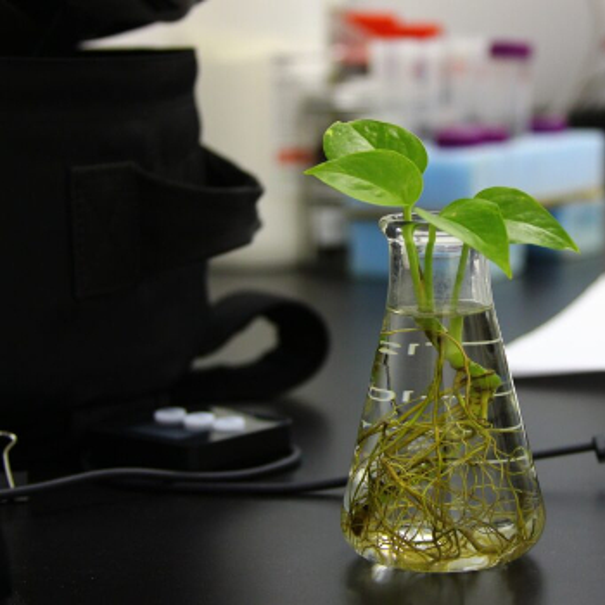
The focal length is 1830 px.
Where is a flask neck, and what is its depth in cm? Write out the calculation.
Position in the image: (434, 270)
Opposite edges: (379, 223), (488, 306)
Size in pixels = √((488 − 379)² + (306 − 223)²) = 137 px
True size ≈ 4.5 cm
Distance from the camera = focal length × true size ÷ size in pixels = 1830 × 4.5 ÷ 137 = 60.1 cm
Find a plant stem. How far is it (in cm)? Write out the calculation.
Position in the image: (457, 294)
Opposite edges: (455, 339), (464, 244)
Size in pixels = √((464 − 455)² + (339 − 244)²) = 95 px
True size ≈ 3.1 cm
Distance from the camera = focal length × true size ÷ size in pixels = 1830 × 3.1 ÷ 95 = 59.7 cm
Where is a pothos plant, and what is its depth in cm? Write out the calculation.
Position in the image: (448, 424)
Opposite edges: (410, 133), (452, 569)
Size in pixels = √((452 − 410)² + (569 − 133)²) = 438 px
True size ≈ 14.2 cm
Distance from the camera = focal length × true size ÷ size in pixels = 1830 × 14.2 ÷ 438 = 59.3 cm
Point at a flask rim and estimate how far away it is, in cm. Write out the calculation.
Position in the image: (419, 232)
Opposite edges: (379, 222), (462, 242)
Size in pixels = √((462 − 379)² + (242 − 222)²) = 85 px
True size ≈ 2.8 cm
Distance from the camera = focal length × true size ÷ size in pixels = 1830 × 2.8 ÷ 85 = 60.3 cm
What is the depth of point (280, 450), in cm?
72.8
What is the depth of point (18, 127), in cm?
68.8
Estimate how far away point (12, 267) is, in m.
0.687
